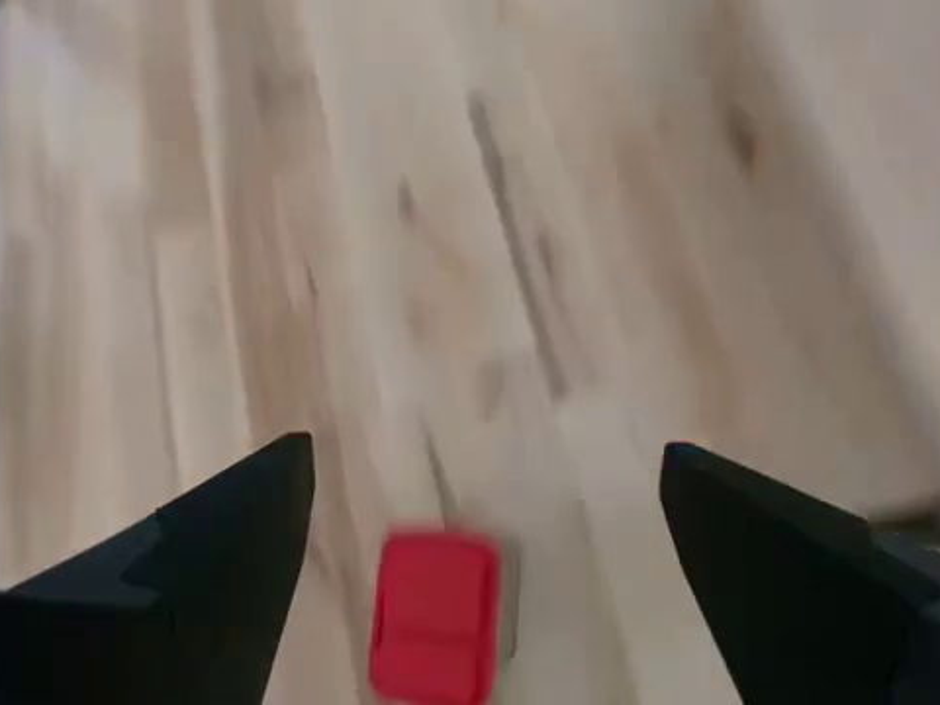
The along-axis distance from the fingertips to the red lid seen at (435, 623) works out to 95 mm.
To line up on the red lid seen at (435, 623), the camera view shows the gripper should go down.
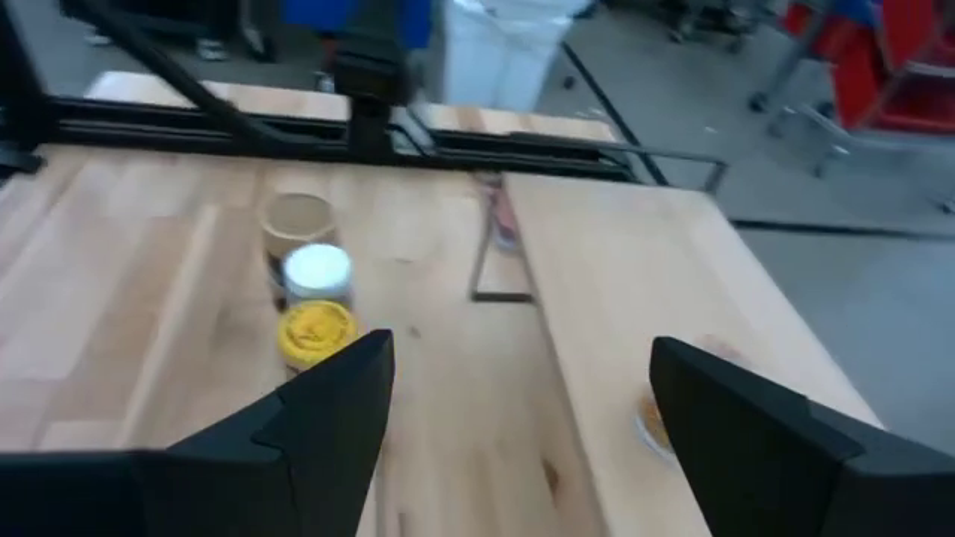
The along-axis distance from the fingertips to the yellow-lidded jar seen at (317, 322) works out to 180 mm.
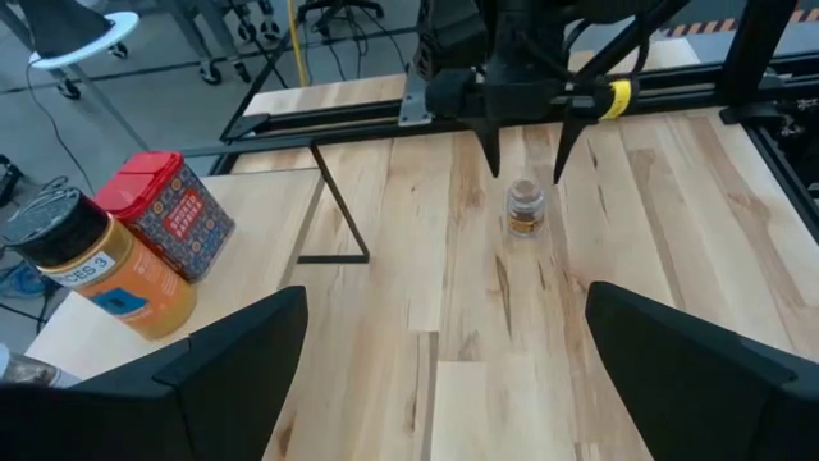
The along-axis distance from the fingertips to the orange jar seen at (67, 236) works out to 114 mm.
